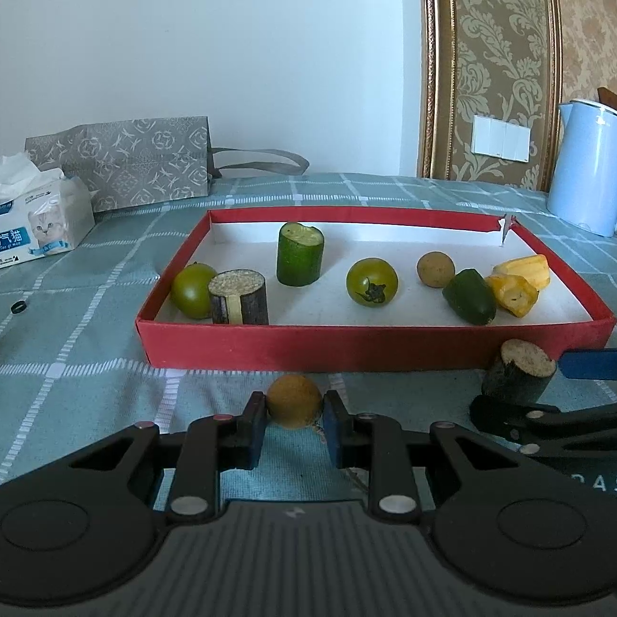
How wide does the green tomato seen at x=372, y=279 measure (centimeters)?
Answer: roughly 3.5 centimetres
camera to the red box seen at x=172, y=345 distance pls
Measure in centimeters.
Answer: roughly 18.2 centimetres
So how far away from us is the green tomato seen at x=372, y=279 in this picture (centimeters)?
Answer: roughly 22.4 centimetres
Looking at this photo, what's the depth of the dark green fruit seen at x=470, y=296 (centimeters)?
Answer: roughly 22.0 centimetres
